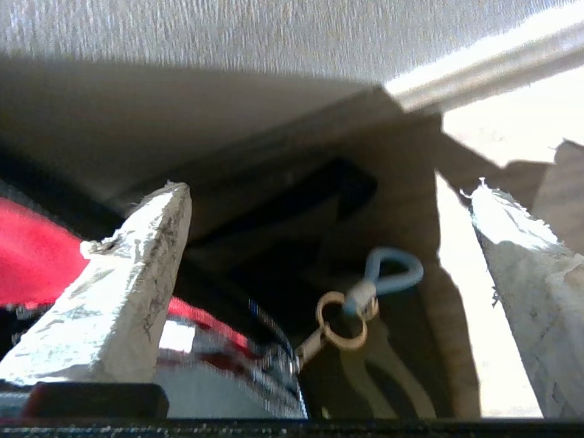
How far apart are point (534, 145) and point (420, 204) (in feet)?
0.274

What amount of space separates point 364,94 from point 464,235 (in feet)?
0.447

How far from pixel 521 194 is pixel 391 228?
0.093 meters

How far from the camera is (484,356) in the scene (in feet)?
0.953

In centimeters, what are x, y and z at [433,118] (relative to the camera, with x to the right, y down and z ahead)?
(10.1, -7.1, 27.7)

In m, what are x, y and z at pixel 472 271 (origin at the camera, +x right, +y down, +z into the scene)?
(0.134, 0.039, 0.288)

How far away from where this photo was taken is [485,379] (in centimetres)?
29.3

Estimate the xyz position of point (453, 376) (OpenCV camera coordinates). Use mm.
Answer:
(125, 122, 300)

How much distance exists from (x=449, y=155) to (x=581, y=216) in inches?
3.56

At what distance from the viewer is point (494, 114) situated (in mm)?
259

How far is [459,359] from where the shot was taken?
29.7cm

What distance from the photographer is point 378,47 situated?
0.169 metres

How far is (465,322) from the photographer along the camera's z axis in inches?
11.53

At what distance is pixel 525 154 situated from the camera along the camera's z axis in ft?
0.831

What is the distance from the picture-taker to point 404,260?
303 mm

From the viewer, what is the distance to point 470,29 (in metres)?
0.172

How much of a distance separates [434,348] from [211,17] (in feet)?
0.876

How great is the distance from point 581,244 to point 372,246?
0.139 meters
